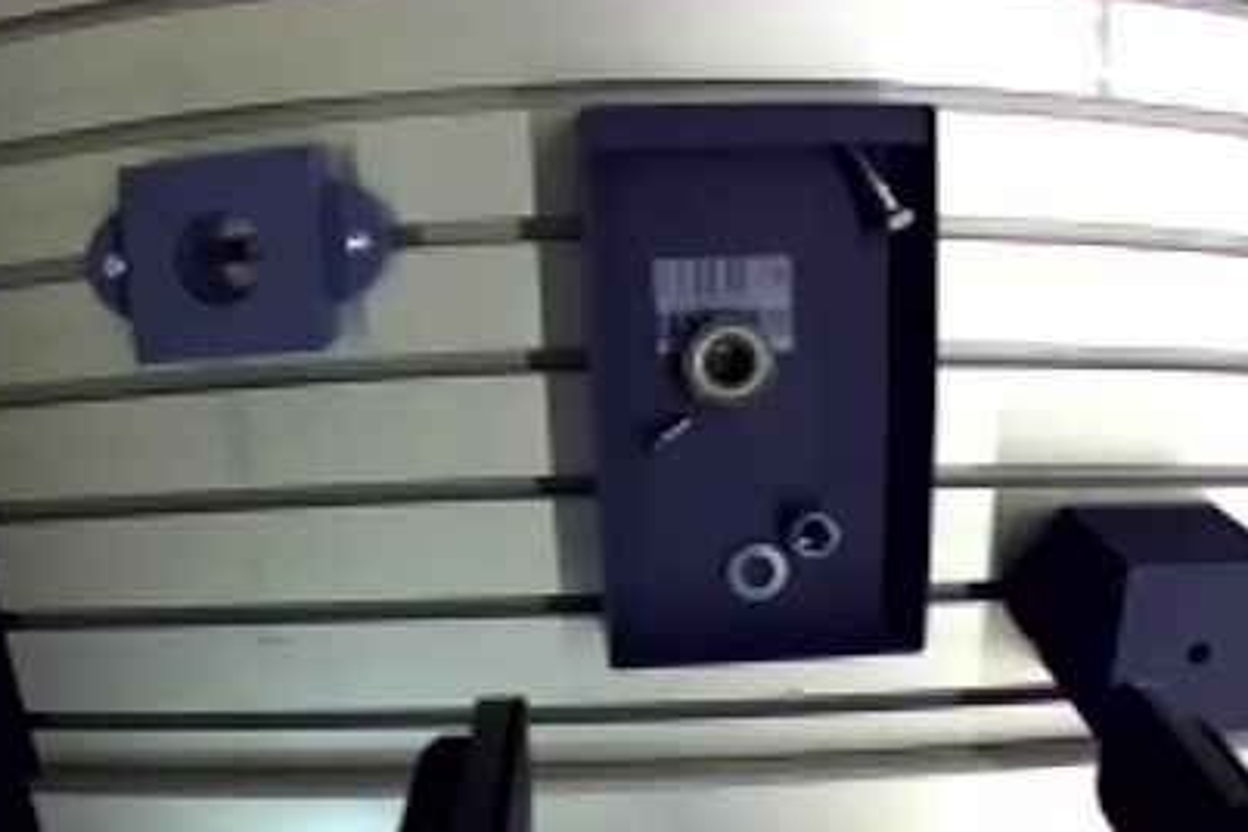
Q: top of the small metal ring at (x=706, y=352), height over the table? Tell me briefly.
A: It reaches 0.7 inches.
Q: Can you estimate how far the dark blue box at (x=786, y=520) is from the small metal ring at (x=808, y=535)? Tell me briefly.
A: They're about 0.4 inches apart.
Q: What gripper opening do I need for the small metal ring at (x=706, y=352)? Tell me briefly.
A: Around 1.3 inches across.
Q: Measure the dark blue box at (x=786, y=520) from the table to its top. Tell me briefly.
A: It stands 1.3 inches high.
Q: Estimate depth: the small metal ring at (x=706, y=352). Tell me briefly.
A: About 16.9 inches.
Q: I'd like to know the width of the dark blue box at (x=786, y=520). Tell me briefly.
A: 4.9 inches wide.
